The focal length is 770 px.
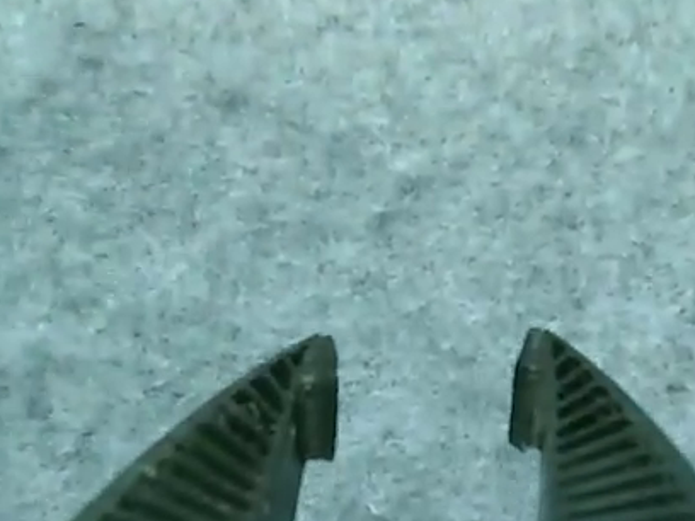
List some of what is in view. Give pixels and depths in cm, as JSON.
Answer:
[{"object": "carpet", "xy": [380, 60], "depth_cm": 15.2}]

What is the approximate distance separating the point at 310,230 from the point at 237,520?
7.3 cm

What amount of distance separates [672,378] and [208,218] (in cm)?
9.8

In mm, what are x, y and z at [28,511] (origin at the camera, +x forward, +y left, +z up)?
(156, 61, -48)

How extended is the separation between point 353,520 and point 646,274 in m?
0.076

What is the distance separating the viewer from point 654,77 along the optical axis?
15.1 centimetres

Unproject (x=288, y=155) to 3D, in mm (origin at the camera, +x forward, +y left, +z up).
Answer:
(153, 12, 21)

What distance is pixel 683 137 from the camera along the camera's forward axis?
151 millimetres

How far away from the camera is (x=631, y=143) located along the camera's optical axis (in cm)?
15.1

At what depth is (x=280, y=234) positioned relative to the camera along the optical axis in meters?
0.154

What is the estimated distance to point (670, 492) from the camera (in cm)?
9.0

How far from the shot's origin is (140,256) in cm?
15.4

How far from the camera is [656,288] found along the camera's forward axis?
0.152m

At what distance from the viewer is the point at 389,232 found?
0.153 meters
